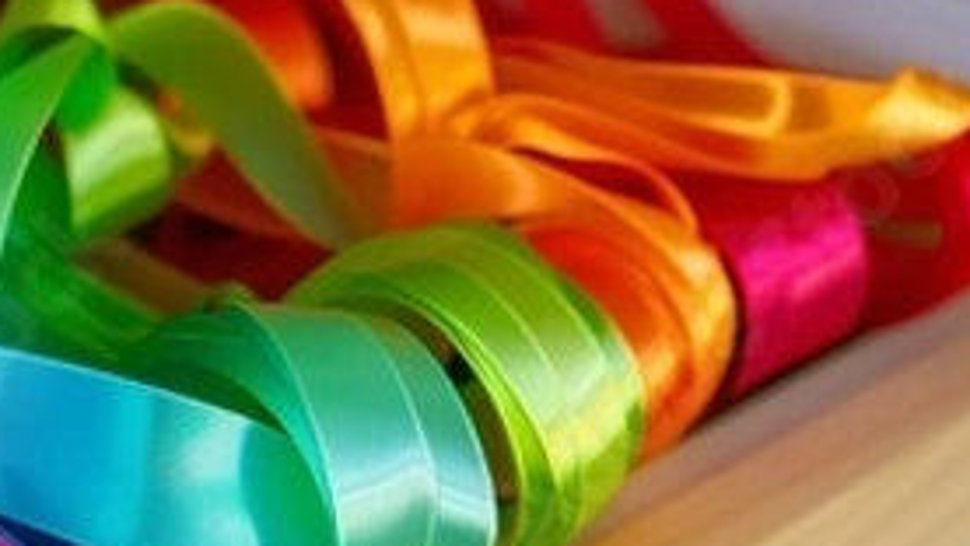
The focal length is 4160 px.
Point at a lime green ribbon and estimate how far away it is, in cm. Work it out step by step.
Pixel: (509, 369)
Edges: (404, 232), (607, 502)
Size in pixels = √((607 - 404)² + (502 - 232)²) = 338 px
True size ≈ 4.7 cm
Depth = focal length × true size / size in pixels = 4160 × 4.7 / 338 = 57.8 cm
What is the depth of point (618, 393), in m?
0.581
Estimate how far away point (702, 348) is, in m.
0.611
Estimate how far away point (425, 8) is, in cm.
67.9
